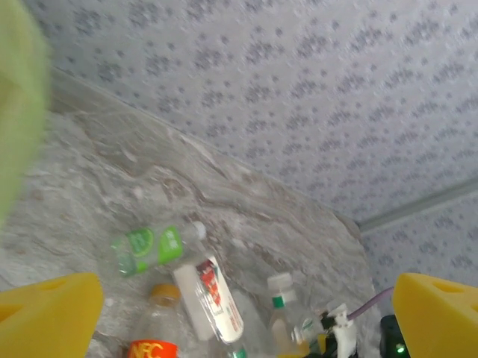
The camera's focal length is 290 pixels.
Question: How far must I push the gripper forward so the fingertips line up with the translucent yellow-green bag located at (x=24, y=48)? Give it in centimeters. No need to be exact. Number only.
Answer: 7

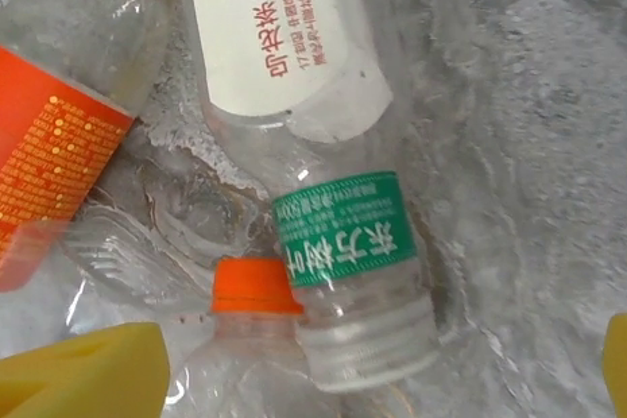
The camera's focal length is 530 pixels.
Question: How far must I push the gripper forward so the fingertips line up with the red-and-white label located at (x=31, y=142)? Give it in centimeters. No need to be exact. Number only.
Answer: 9

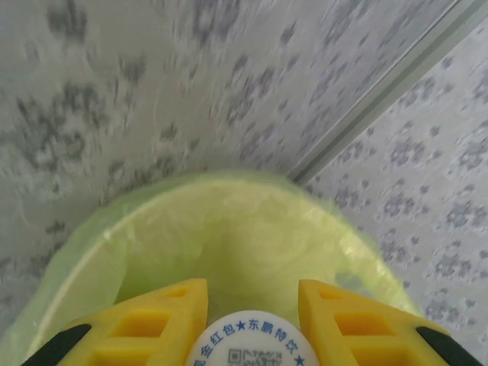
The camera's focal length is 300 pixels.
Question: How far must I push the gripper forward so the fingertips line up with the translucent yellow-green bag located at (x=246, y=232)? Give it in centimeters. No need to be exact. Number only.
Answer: 16

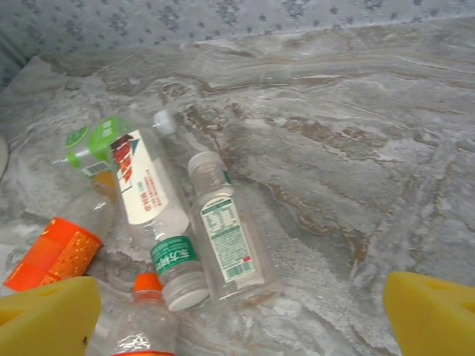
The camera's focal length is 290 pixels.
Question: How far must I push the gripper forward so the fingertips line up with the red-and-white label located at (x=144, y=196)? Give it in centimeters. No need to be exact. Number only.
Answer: 18

